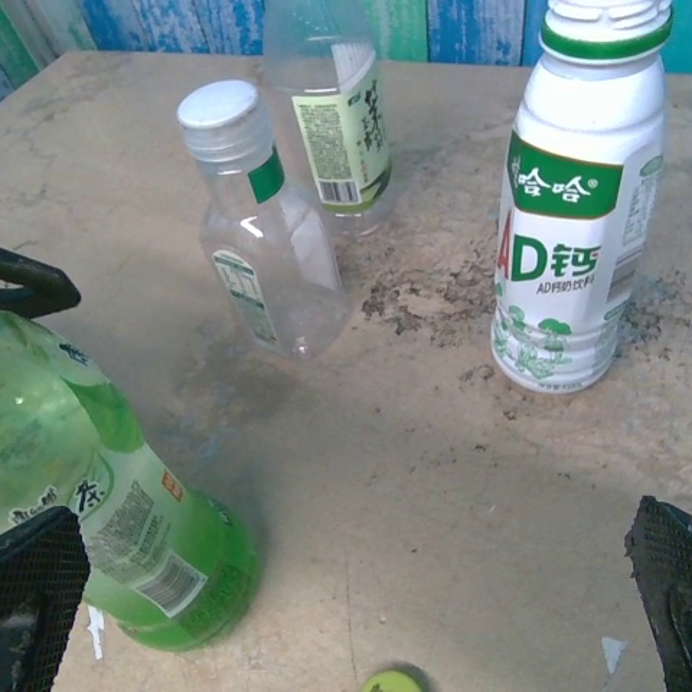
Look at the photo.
Query: If a ripple spread out evenly in all directions from the camera, which object would it pass first, the green bottle at <9, 426> or the white cap at <224, 118>?
A) the white cap
B) the green bottle
Result: B) the green bottle
Query: Sweeping across the image from its left edge, which of the green bottle at <9, 426> or the white labelled bottle at <320, 51> would the gripper draw level with first?
A) the green bottle
B) the white labelled bottle
Result: A) the green bottle
Query: If an outpainting tool extended the scene outward past the green bottle at <9, 426>, away from the white labelled bottle at <320, 51>, which border would grow, right or left?
A) left
B) right
Result: A) left
